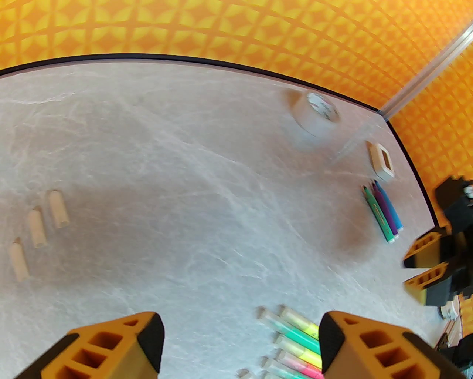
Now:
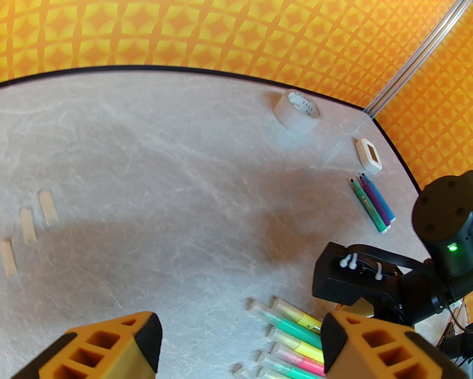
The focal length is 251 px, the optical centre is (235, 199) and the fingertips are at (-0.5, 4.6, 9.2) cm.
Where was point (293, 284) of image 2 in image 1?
[302, 293]
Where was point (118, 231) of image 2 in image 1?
[132, 236]
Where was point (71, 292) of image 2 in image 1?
[83, 297]
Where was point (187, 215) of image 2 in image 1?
[203, 220]
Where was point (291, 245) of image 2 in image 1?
[302, 254]
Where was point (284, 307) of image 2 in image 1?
[292, 315]
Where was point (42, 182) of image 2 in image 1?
[52, 180]
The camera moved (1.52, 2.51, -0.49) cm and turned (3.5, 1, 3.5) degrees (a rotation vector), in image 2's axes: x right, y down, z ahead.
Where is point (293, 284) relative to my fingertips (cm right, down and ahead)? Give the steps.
Same point in image 1: (302, 293)
Lens distortion: too large to triangulate
Depth by eye ≈ 28.3 cm
Right of the camera ≈ 7.0 cm
Down from the camera ≈ 10.3 cm
Offset = (right, down, depth) − fingertips = (7.0, 10.3, 28.3) − (-0.5, 4.6, 9.2) = (7.5, 5.7, 19.1) cm
If I closed now, would that point be between the fingertips? no
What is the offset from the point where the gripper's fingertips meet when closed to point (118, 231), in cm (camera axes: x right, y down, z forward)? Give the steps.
Same point in image 1: (132, 236)
Lens distortion: small
With the camera's turn undone = (132, 236) rotated by (-3.5, -1, -3.5) degrees = (129, 259)
Disparity in y = 259 − 231 = 28 px
Pixels from centre = 259 − 199 = 60 px
Depth = (focal length × move down − pixels from centre × move ahead) / disparity = (251 × 2.51 − 60 × (-0.49)) / 28 = (630.01 − (-29.4)) / 28 = 659.41 / 28 = 23.6 cm
Right of the camera ≈ -12.1 cm
Down from the camera ≈ 3.4 cm
Offset = (right, down, depth) − fingertips = (-12.1, 3.4, 23.6) − (-0.5, 4.6, 9.2) = (-11.6, -1.2, 14.4) cm
If I closed now, would that point be between the fingertips? no
